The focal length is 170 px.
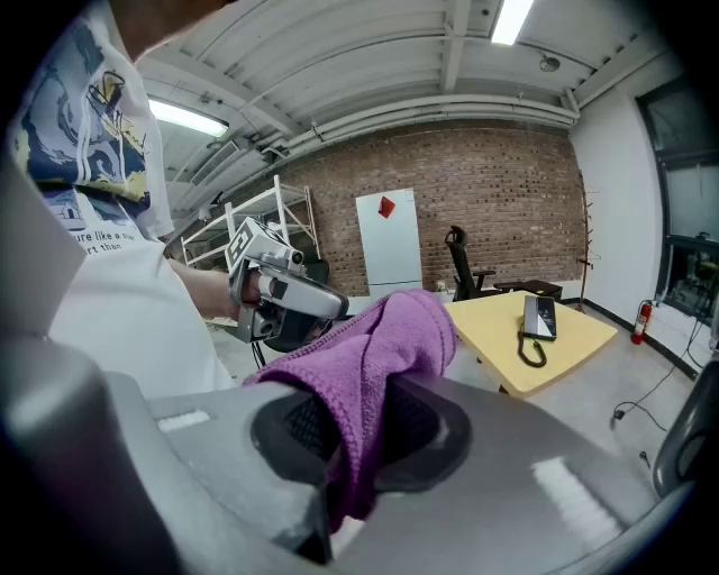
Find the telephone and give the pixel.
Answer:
(539, 318)

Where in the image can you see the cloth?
(375, 371)

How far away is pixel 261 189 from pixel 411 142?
227.0cm

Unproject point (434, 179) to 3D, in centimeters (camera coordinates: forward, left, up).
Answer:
(165.7, -80.1, 122.4)

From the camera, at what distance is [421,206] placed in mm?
1783

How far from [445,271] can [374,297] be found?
97.9 cm

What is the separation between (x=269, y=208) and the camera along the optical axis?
83.25 inches

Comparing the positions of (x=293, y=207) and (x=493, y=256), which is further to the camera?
(x=293, y=207)

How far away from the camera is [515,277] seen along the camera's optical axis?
1.679 m

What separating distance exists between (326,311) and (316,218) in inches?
89.65

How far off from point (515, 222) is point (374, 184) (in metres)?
1.727

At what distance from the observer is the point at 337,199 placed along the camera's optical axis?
2.002 meters

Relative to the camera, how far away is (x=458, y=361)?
1281mm

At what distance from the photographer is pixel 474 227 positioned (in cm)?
168.9

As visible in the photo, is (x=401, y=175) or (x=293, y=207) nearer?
(x=401, y=175)

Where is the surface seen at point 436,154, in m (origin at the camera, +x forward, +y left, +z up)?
(1.559, -0.831, 1.511)

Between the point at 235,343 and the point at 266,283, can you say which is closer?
the point at 266,283

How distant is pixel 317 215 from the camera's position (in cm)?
212.6

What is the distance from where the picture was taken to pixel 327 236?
2.179 metres
